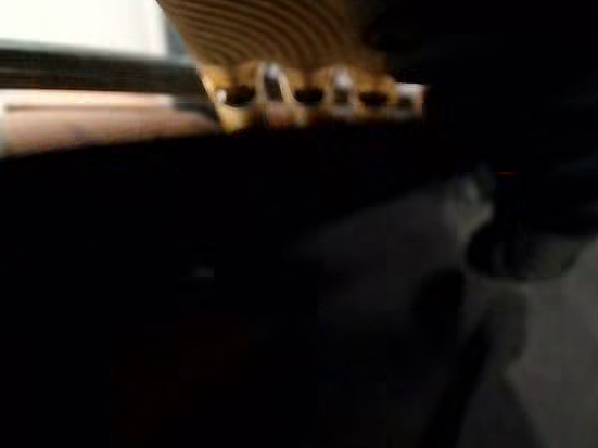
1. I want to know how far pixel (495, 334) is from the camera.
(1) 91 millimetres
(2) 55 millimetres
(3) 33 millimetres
1
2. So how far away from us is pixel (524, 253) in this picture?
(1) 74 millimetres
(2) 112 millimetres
1
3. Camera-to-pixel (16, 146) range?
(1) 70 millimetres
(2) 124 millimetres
2
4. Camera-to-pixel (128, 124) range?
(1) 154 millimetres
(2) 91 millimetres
1
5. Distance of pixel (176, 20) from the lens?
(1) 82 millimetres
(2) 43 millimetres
1
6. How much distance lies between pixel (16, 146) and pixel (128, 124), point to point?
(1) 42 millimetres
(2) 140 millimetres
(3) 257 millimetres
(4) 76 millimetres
1
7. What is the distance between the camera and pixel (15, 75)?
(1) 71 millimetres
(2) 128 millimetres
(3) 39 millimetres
2
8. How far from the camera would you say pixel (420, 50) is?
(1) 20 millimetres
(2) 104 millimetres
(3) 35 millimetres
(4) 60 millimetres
4
